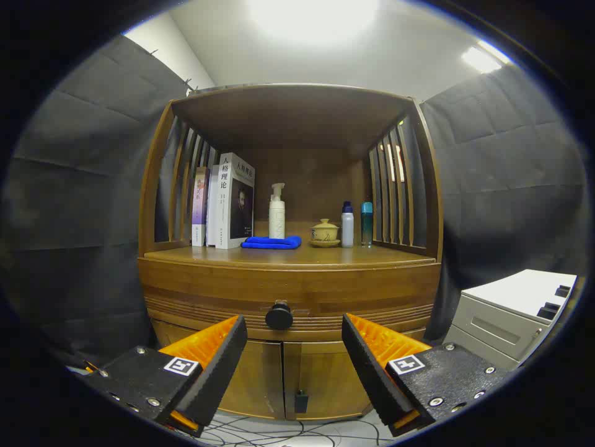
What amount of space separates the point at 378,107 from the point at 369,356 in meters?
0.496

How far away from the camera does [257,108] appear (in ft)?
1.287

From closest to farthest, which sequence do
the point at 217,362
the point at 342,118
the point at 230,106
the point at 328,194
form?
the point at 217,362, the point at 230,106, the point at 342,118, the point at 328,194

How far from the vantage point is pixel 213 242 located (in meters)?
0.399

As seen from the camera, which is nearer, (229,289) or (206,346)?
(206,346)

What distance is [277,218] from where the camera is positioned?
1.599 feet

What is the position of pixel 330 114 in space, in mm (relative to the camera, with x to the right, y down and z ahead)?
(79, -299, 417)

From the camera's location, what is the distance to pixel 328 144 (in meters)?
0.589

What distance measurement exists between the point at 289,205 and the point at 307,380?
508 millimetres

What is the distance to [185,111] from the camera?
1.155ft

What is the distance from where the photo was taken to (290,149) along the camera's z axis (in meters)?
0.601

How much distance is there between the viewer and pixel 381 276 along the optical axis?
26.7 cm

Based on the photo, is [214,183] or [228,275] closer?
[228,275]

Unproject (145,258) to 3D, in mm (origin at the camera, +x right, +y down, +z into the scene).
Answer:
(-260, 66, 273)

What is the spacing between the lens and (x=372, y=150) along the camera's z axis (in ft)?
1.944

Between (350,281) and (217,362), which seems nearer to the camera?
(217,362)

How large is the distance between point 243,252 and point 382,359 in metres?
0.329

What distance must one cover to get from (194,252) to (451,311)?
1.168 metres

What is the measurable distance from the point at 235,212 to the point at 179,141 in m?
0.255

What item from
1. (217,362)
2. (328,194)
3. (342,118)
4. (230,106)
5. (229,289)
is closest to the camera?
(217,362)

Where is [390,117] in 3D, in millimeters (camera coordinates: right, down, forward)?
(227, -298, 395)

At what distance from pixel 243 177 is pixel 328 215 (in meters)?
0.270

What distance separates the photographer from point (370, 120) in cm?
42.3
